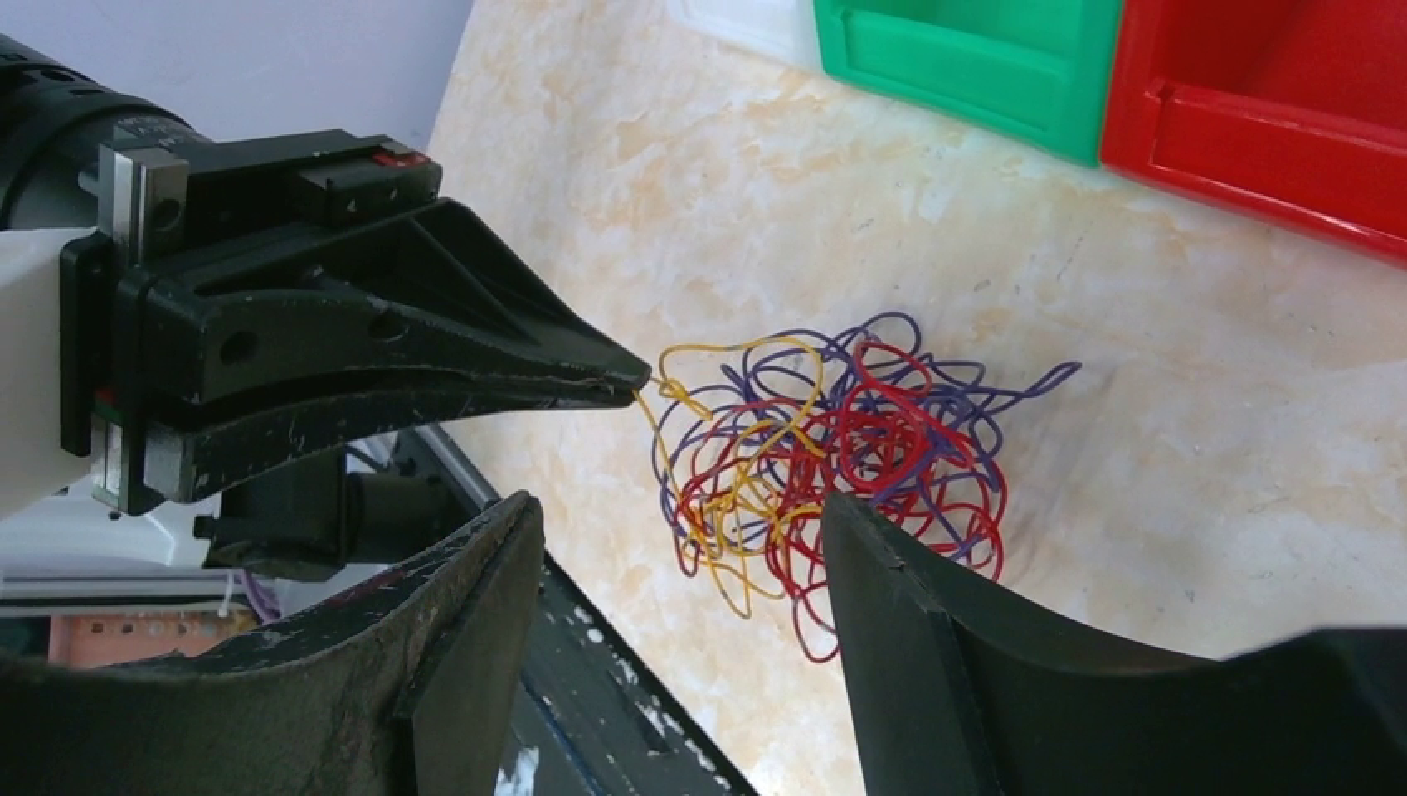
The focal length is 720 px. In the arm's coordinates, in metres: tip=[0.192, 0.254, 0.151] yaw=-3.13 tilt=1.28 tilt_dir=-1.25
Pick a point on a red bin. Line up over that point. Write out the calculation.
Red bin: pixel (1233, 125)
Going straight down, the gripper lands at: (979, 546)
Gap right in the picture ≈ 0.096 m
Gap up in the picture ≈ 0.091 m
Picture right, in the arm's axes = (cos(yaw), sin(yaw)) = (cos(-3.13), sin(-3.13)) = (-1.000, -0.012)
Picture up, in the arm's axes = (-sin(yaw), cos(yaw)) = (0.012, -1.000)
Move = gap right · picture right + gap up · picture up = 0.096 · (-1.000, -0.012) + 0.091 · (0.012, -1.000) = (-0.095, -0.092) m
Target = tip + move = (0.192, 0.254) + (-0.095, -0.092) = (0.097, 0.162) m
Length of the move = √((-0.095)² + (-0.092)²) = 0.132 m
Lined up to begin with (within 0.02 m)? 0.132 ≥ 0.02, so no
